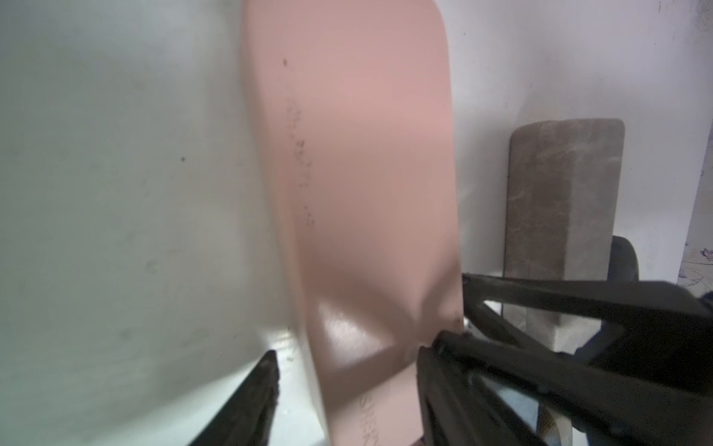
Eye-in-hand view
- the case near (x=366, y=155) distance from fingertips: 72 mm.
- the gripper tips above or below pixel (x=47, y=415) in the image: Above.
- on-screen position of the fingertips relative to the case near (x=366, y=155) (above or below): Below.
